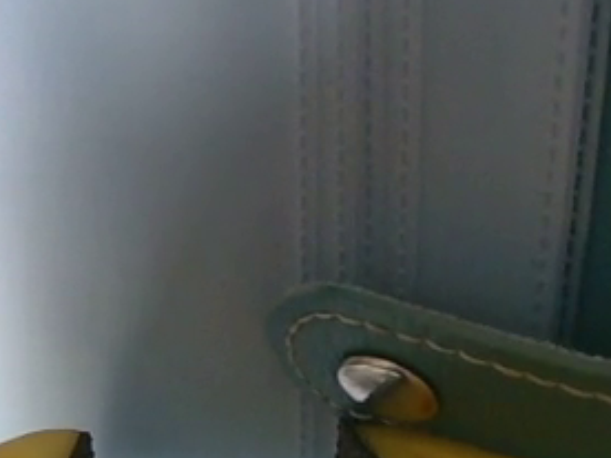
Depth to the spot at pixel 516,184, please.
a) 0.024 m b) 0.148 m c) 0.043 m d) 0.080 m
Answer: d
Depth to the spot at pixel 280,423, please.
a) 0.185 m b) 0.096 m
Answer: b
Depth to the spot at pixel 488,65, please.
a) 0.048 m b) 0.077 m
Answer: b
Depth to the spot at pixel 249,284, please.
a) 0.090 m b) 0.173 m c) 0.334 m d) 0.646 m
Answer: a
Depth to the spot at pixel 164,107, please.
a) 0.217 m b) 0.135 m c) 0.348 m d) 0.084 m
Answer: d
